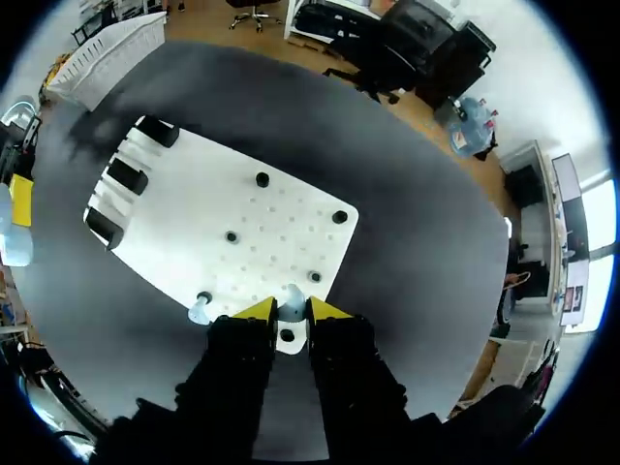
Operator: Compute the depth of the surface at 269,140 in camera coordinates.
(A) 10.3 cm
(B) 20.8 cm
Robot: B
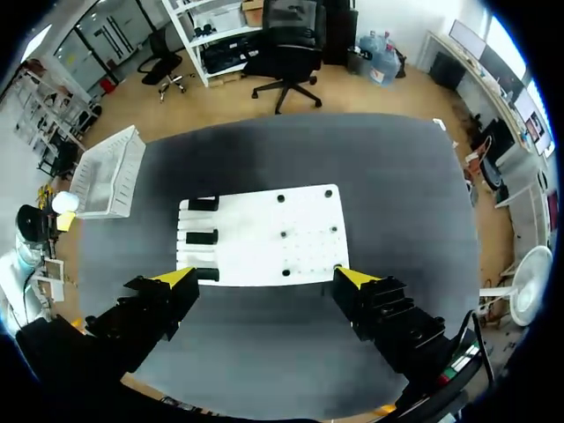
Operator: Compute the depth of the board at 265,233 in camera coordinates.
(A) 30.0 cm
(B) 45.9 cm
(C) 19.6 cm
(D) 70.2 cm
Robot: A
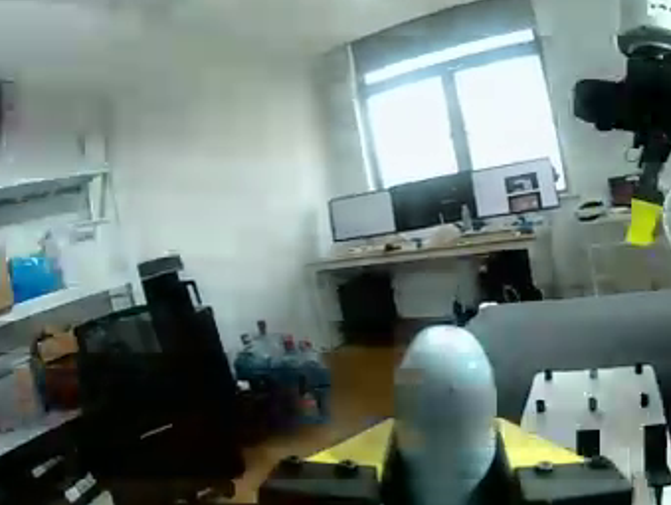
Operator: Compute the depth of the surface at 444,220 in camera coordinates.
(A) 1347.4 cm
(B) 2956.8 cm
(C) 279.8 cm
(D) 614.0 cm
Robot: C
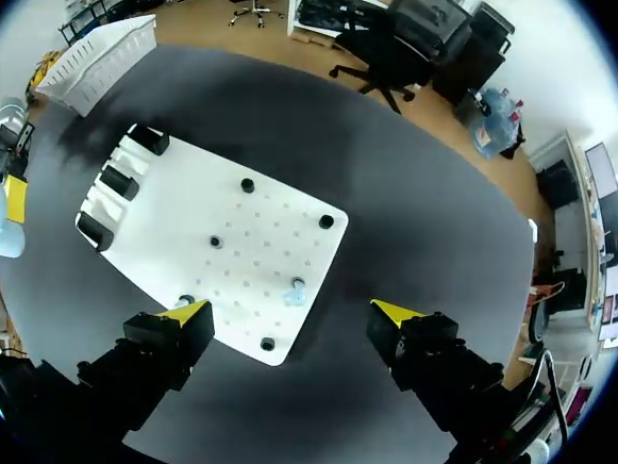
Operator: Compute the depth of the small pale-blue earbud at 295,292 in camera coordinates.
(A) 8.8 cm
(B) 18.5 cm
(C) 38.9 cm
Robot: B
